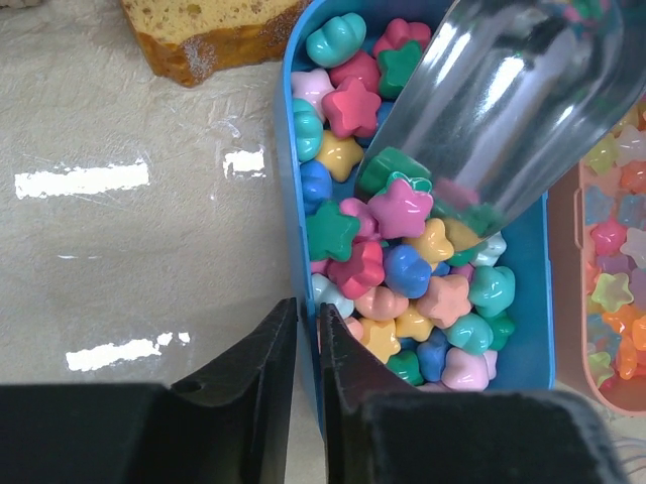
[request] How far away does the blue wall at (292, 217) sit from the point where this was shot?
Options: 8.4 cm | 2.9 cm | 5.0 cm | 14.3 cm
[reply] 14.3 cm
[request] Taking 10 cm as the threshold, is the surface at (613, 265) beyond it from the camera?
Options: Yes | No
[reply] Yes
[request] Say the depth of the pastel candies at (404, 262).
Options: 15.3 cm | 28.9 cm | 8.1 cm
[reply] 15.3 cm
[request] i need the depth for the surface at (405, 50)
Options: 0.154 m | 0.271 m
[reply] 0.154 m
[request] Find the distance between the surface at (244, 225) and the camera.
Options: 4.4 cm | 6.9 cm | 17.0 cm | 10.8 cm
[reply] 17.0 cm
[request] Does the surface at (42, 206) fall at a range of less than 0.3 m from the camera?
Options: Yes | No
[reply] Yes
